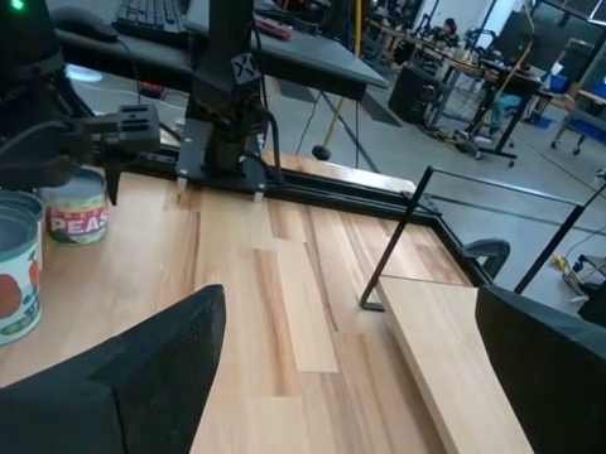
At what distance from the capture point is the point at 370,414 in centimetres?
35.1

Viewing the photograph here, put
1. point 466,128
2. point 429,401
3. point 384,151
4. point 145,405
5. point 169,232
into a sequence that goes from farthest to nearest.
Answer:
point 466,128 > point 384,151 > point 169,232 > point 429,401 > point 145,405

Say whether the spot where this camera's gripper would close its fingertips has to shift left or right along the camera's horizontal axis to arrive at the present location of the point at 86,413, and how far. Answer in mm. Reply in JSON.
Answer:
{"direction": "left", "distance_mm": 43}

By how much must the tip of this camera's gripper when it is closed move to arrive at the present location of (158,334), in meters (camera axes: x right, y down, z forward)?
(-0.041, 0.001, -0.033)

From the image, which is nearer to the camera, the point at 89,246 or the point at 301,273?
the point at 89,246

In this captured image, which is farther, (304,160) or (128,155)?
(304,160)

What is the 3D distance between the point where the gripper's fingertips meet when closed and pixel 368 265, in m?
0.443

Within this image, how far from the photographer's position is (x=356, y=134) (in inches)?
143.46

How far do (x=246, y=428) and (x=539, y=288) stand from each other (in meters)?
2.589

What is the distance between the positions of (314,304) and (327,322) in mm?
26

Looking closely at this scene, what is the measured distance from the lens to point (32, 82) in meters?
0.306

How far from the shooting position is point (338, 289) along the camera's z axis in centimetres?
48.3

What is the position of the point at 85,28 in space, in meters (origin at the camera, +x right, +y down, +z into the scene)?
(-0.423, -0.387, 0.809)

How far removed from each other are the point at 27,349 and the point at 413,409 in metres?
0.322

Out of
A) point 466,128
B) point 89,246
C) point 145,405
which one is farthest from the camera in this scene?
point 466,128

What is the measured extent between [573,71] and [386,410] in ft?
17.995

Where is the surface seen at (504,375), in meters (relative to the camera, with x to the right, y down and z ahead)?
(0.047, 0.034, 0.092)

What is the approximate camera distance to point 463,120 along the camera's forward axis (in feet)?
14.694

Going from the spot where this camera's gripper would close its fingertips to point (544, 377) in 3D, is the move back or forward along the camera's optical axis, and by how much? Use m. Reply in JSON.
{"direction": "back", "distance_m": 0.031}

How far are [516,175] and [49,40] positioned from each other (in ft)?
14.621

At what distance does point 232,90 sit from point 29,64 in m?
0.235

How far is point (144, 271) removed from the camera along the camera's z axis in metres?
0.418

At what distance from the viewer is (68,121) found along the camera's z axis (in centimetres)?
31.9

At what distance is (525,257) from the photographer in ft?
8.798

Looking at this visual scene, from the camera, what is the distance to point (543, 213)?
11.470ft

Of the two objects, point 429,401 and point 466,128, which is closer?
point 429,401

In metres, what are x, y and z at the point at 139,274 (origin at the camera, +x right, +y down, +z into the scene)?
(-0.163, 0.047, 0.414)
